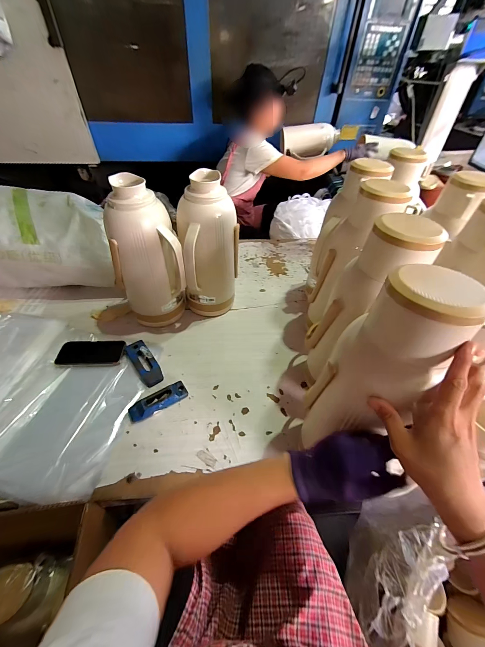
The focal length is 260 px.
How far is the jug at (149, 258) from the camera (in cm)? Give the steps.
Edge pixels: (129, 173), (161, 327)
Real size ≈ 40.8 cm
Apparent size = √((161 − 129)² + (327 − 173)²) = 157 px
Distance = focal length × real size / apparent size = 260 × 40.8 / 157 = 67.6 cm
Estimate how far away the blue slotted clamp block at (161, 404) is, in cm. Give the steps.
Edge pixels: (129, 416), (185, 387)
Real size ≈ 14.9 cm
Apparent size = √((185 − 129)² + (416 − 387)²) = 63 px
Distance = focal length × real size / apparent size = 260 × 14.9 / 63 = 61.5 cm
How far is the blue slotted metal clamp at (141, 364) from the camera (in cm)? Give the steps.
Edge pixels: (131, 343), (157, 384)
Real size ≈ 12.6 cm
Apparent size = √((157 − 131)² + (384 − 343)²) = 49 px
Distance = focal length × real size / apparent size = 260 × 12.6 / 49 = 66.9 cm
